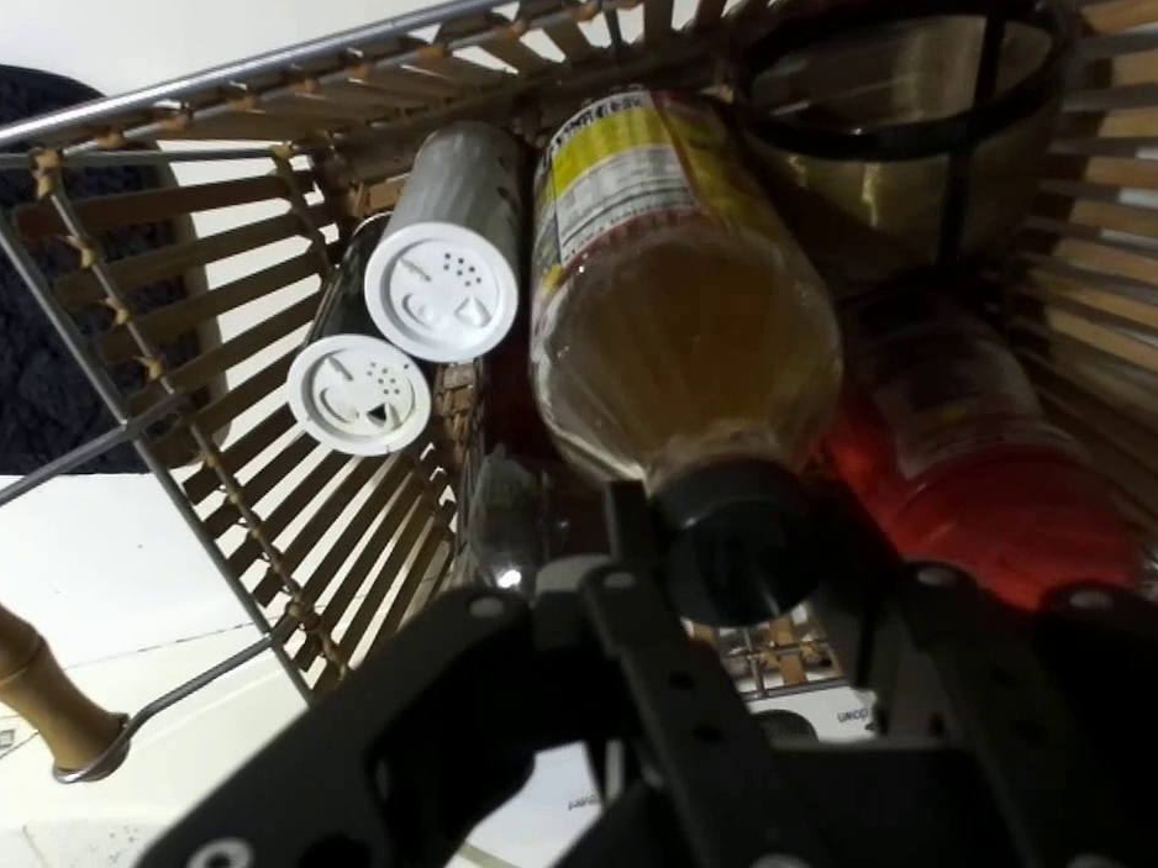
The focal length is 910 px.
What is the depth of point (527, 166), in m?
0.290
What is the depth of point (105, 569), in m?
0.433
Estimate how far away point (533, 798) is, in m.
0.392
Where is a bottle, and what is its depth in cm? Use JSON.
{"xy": [685, 351], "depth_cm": 18.8}
